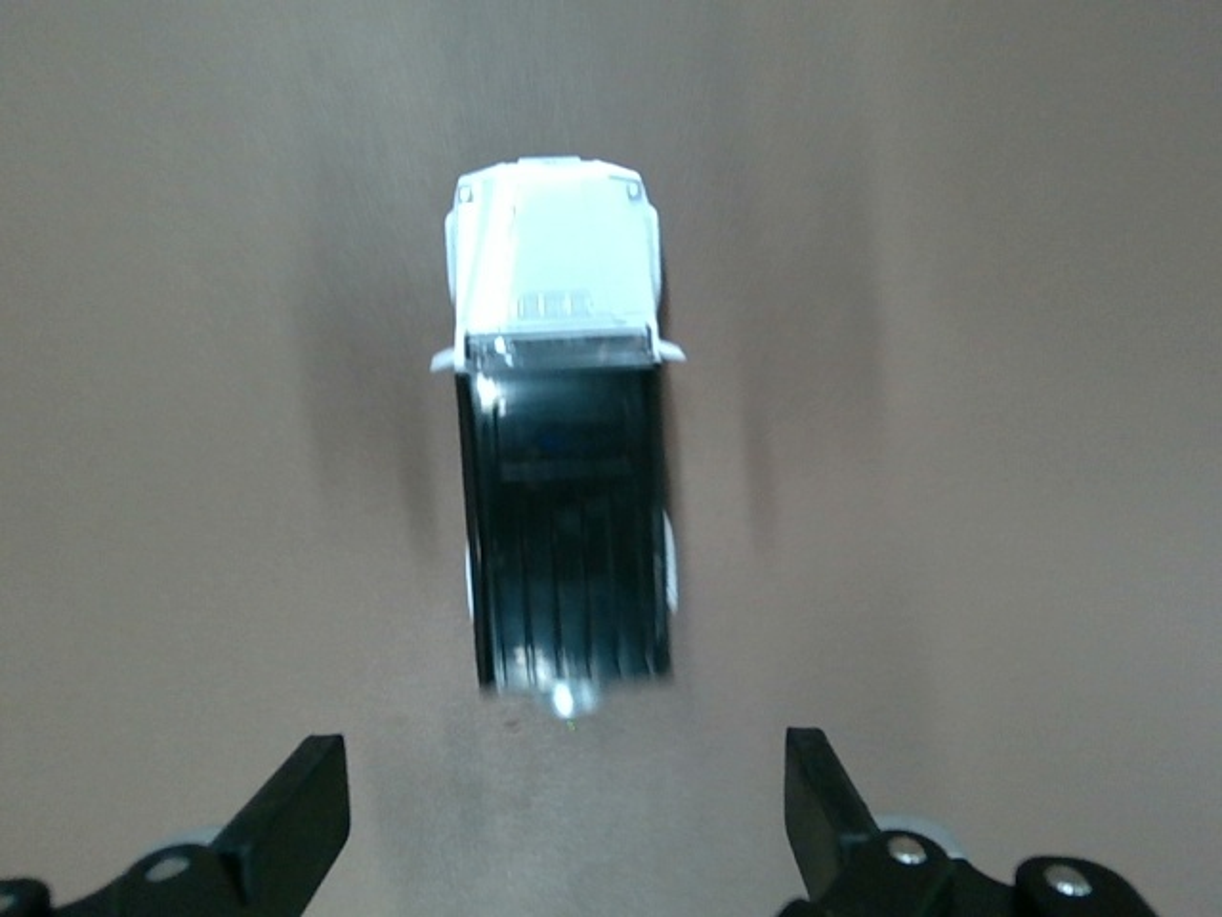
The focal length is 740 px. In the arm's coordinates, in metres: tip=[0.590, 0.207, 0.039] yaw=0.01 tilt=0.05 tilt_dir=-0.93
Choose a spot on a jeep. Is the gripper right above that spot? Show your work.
Jeep: at (564, 505)
Going straight down, the gripper lands at: (575, 665)
Error right in the picture ~ 0.001 m
Error up in the picture ~ 0.053 m
Picture right, in the arm's axes = (cos(yaw), sin(yaw)) = (cos(0.01), sin(0.01)) = (1.000, 0.010)
Picture up, in the arm's axes = (-sin(yaw), cos(yaw)) = (-0.010, 1.000)
Move = error right * picture right + error up * picture up = 0.001 * (1.000, 0.010) + 0.053 * (-0.010, 1.000) = (0.000, 0.053) m
New position = tip + move = (0.590, 0.207) + (0.000, 0.053) = (0.590, 0.260) m
Length of the move = sqrt(0.000**2 + 0.053**2) = 0.053 m
Lined up (within 0.02 m)? 0.053 >= 0.02, so no
